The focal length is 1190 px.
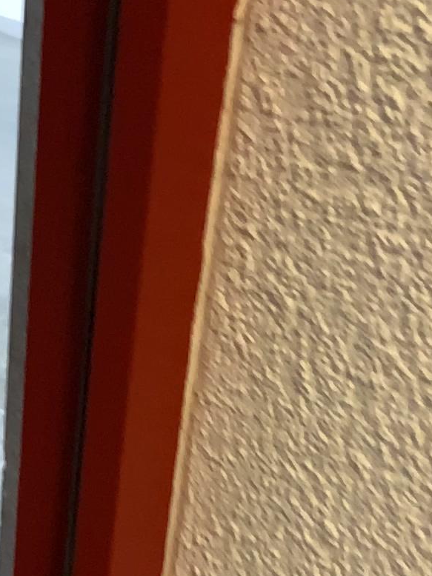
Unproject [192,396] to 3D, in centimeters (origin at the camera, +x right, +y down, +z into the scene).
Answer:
(-1, 4, 38)

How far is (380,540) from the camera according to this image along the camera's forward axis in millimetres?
346

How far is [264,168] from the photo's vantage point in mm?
339

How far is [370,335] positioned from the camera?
1.08 feet

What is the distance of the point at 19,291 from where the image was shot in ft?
1.33

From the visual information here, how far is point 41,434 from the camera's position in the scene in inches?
16.1

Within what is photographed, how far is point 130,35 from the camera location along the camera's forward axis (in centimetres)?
31

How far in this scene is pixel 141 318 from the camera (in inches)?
13.7

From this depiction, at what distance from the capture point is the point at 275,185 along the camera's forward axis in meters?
0.34

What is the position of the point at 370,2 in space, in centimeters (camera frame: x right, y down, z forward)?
(4, -7, 30)

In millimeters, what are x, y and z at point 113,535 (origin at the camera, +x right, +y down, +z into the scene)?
(-34, 82, 392)

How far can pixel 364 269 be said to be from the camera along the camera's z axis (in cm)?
33
